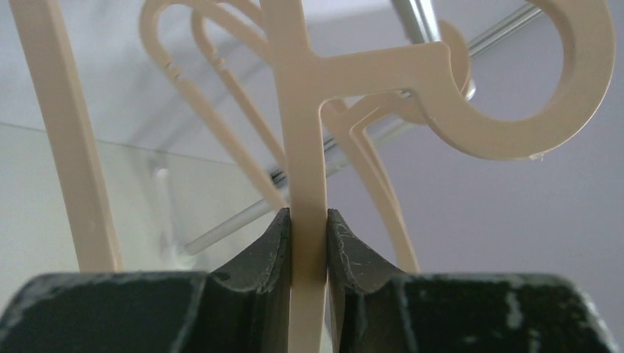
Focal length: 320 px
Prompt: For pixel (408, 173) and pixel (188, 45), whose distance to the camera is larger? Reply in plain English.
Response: Pixel (408, 173).

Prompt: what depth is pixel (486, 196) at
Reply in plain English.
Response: Around 73.5cm.

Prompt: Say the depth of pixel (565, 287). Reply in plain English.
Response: Somewhere near 3.4cm.

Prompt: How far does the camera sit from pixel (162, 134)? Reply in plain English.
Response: Depth: 64.3cm.

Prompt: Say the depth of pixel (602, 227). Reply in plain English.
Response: Looks like 62.7cm.

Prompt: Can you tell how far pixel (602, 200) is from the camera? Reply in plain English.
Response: I'd estimate 63.2cm.

